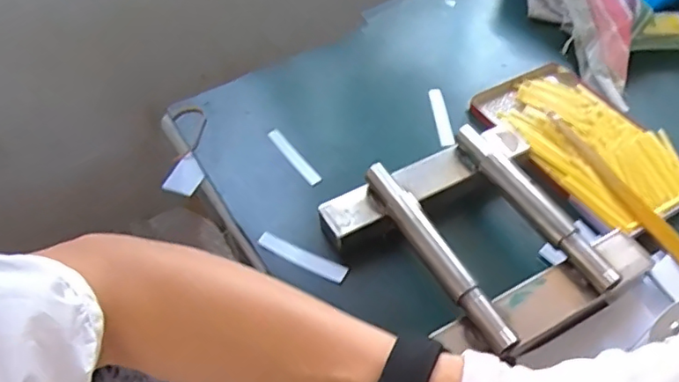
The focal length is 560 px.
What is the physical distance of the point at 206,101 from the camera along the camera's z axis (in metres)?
0.569

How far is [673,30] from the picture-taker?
0.586 metres

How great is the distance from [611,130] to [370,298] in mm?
282

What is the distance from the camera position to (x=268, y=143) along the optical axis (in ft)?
1.761

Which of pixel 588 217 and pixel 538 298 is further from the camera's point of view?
pixel 588 217

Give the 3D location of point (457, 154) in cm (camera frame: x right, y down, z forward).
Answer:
(10.5, -3.2, 49.6)

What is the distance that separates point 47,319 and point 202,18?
938 millimetres

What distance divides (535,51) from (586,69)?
6.6cm

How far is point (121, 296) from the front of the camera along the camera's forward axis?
28.5 centimetres

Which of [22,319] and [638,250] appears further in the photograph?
[638,250]

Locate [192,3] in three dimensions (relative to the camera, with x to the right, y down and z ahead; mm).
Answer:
(-269, -343, 1035)

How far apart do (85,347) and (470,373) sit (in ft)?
0.591

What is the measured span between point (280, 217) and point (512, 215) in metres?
0.210

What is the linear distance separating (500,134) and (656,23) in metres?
0.241

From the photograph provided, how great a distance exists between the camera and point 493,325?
370 millimetres

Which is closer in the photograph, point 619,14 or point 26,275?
point 26,275

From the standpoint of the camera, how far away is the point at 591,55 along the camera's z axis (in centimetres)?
58.8

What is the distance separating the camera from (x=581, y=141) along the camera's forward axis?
20.13 inches

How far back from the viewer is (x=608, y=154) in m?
0.502

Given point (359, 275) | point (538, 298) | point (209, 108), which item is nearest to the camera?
point (538, 298)

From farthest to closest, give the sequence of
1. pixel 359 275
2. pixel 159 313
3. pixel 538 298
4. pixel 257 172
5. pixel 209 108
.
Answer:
pixel 209 108 > pixel 257 172 > pixel 359 275 > pixel 538 298 > pixel 159 313

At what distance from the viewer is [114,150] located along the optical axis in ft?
3.311

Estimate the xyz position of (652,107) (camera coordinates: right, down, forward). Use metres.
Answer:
(0.304, -0.081, 0.541)
